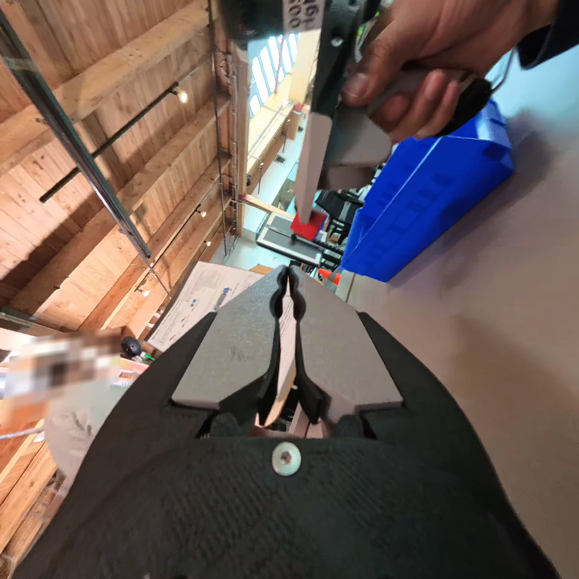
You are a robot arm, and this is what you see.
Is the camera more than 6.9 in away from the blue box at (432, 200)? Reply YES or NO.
YES.

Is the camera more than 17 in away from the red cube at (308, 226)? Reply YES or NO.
NO.

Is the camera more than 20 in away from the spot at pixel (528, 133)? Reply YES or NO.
NO.

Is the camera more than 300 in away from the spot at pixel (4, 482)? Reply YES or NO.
NO.

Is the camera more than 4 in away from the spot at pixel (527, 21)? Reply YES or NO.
YES.

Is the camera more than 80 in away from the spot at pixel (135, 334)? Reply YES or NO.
YES.

